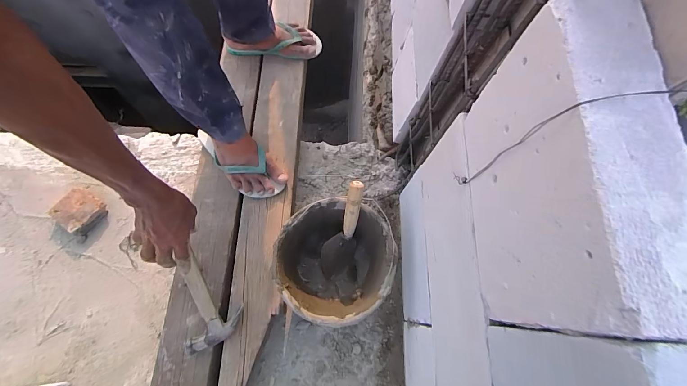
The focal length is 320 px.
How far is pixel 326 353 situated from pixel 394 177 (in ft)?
1.538

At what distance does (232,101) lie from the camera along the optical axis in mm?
699

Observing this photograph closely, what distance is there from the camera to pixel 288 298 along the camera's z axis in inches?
24.27

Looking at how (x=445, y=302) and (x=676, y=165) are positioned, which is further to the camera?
(x=445, y=302)

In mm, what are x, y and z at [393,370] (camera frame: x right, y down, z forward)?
(113, 401, 726)

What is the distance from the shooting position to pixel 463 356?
0.430 metres

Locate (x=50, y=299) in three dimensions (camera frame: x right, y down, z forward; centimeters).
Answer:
(-69.2, 25.1, 75.7)

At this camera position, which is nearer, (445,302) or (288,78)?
(445,302)

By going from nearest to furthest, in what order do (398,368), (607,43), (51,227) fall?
(607,43) → (398,368) → (51,227)

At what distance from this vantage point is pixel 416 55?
0.731m

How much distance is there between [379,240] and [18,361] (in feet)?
2.808

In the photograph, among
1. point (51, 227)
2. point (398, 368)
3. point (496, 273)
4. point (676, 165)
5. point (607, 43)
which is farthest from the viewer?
point (51, 227)

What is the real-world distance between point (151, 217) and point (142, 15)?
283 millimetres

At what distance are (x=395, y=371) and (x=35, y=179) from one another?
40.25 inches

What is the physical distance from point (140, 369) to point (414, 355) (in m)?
0.604

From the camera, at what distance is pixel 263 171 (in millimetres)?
745

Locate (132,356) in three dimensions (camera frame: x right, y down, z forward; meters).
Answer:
(-0.479, 0.372, 0.729)

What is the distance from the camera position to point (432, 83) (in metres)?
0.615

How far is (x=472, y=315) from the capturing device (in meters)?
0.408

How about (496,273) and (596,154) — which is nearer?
(596,154)

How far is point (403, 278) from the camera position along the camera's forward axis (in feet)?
2.478

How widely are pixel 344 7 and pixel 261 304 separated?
2.125 m

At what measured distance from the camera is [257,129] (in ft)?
2.702
